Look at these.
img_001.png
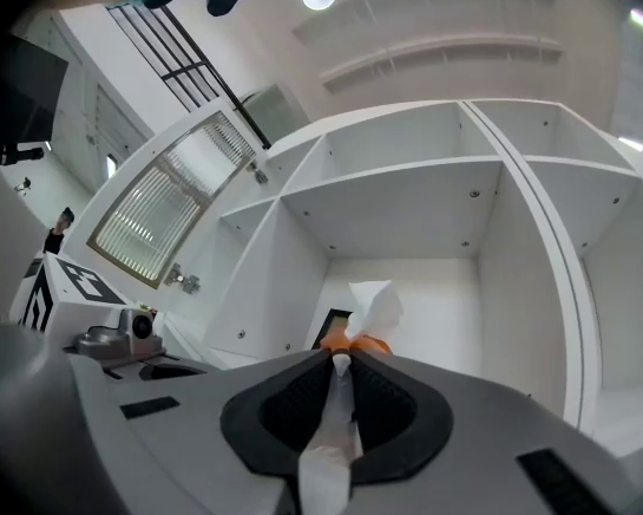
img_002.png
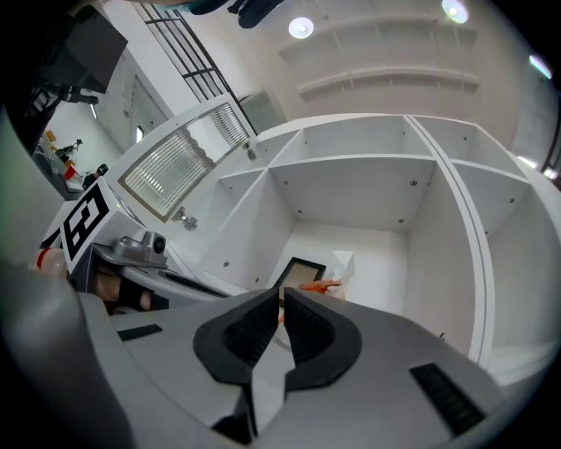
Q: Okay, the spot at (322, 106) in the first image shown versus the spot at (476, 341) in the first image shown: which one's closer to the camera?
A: the spot at (476, 341) in the first image shown
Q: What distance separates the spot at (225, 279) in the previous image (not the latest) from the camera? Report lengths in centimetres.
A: 53.9 centimeters
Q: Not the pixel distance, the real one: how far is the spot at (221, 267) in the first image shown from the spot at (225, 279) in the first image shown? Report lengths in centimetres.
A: 4.1 centimeters
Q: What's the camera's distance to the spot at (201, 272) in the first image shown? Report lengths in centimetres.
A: 47.2 centimeters
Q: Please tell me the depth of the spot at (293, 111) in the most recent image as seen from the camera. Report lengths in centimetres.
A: 293.5 centimeters
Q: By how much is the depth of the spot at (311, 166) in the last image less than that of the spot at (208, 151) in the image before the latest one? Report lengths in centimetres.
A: 18.2 centimeters
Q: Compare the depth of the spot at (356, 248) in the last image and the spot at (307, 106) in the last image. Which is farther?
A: the spot at (307, 106) in the last image
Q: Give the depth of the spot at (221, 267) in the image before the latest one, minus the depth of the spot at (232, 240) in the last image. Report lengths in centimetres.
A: 23.2 centimeters
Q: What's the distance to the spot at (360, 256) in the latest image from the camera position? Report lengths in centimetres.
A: 34.2 centimeters
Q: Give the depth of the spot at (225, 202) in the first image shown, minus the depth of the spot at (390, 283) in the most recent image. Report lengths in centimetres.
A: 27.2 centimeters
